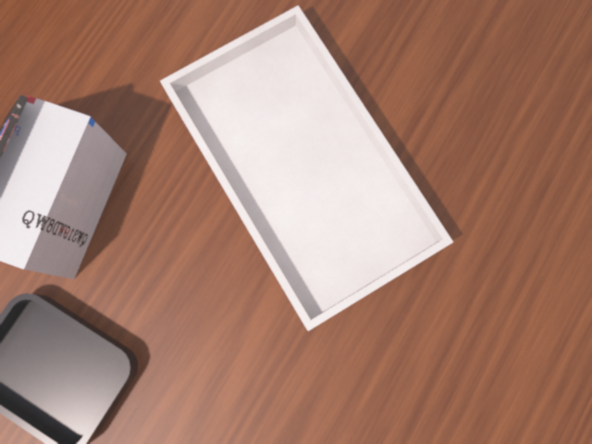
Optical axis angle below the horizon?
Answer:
80 degrees
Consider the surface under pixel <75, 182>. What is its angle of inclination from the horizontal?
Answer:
90 degrees
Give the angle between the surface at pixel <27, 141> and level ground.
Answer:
0 degrees
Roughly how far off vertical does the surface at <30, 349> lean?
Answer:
90 degrees
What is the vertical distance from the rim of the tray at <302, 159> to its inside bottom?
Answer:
0.6 in
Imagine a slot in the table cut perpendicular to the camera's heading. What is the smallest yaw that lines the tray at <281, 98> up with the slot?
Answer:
59 degrees
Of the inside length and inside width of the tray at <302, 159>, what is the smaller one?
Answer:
3.9 in
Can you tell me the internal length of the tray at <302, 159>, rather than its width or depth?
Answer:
7.1 in
